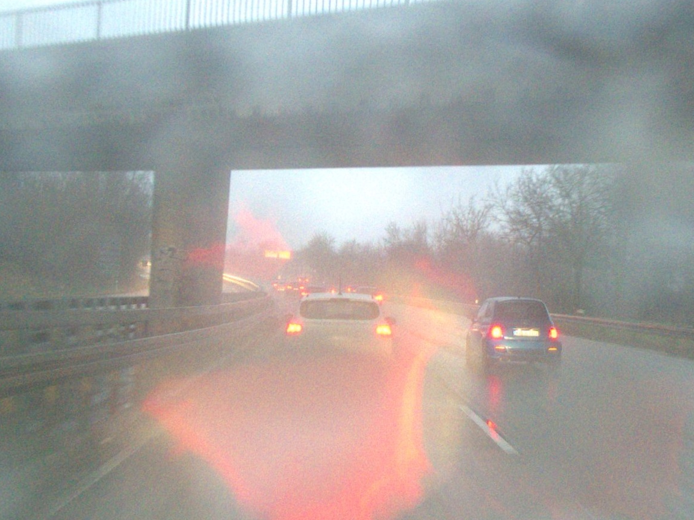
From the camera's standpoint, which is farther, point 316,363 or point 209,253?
point 209,253

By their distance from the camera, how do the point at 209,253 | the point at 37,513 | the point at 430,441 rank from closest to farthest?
1. the point at 37,513
2. the point at 430,441
3. the point at 209,253

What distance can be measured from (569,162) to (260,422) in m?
13.5

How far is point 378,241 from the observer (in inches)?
543

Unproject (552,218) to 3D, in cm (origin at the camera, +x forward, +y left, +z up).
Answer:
(1905, -405, 78)

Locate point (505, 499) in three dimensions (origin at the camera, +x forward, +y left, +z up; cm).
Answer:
(715, -118, -171)

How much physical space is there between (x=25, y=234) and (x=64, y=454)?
7298cm

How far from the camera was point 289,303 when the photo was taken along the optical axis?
1368 centimetres

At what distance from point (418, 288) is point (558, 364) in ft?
21.0

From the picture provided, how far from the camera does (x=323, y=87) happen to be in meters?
19.6

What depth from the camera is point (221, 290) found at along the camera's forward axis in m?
28.5

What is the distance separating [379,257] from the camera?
13725 mm

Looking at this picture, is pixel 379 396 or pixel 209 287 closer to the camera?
pixel 379 396

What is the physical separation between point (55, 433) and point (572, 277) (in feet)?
39.7

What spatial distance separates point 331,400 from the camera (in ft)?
44.3

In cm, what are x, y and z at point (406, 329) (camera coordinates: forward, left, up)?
(1367, -84, -93)

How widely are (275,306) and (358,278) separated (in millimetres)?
1221

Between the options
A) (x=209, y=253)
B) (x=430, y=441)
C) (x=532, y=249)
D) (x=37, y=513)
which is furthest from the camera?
(x=209, y=253)

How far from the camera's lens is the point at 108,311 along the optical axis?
2025 cm

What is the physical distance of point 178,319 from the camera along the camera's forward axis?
76.7 feet

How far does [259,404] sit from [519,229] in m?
7.73

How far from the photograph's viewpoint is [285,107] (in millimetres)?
20099

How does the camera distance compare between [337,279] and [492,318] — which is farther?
[492,318]
